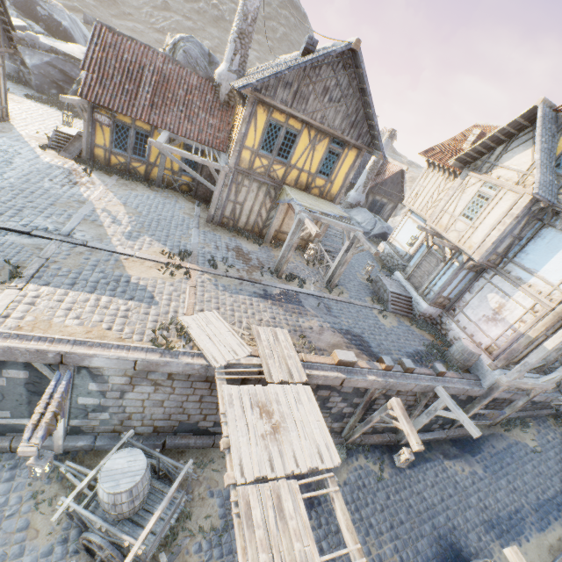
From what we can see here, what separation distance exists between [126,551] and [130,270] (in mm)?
6840

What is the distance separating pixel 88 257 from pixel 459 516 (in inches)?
611

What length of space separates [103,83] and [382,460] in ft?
65.4

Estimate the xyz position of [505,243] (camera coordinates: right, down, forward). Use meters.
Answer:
(9.39, -1.56, 11.76)

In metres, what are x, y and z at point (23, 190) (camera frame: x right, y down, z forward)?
(-9.34, -3.30, 10.19)

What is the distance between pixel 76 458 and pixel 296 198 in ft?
37.1

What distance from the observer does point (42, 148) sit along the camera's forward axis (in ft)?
43.7

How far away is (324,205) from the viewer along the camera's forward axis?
1309 centimetres

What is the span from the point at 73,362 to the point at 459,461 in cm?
1469

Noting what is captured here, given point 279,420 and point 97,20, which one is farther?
point 97,20

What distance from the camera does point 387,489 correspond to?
10.0 metres

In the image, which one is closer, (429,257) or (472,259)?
(472,259)

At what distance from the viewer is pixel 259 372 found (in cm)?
779

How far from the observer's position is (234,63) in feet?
46.8

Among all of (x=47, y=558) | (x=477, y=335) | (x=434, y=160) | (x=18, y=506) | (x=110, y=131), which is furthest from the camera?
(x=434, y=160)

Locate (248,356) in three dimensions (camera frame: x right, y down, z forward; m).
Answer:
(-0.92, 2.13, 7.89)

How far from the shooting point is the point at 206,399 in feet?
26.4

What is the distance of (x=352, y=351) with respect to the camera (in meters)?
9.46

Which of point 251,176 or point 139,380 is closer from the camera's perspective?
point 139,380

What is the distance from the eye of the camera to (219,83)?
48.0ft

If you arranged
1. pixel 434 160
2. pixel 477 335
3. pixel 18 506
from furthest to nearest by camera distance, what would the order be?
pixel 434 160, pixel 477 335, pixel 18 506

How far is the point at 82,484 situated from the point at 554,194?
54.6 feet

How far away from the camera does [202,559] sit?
22.1ft
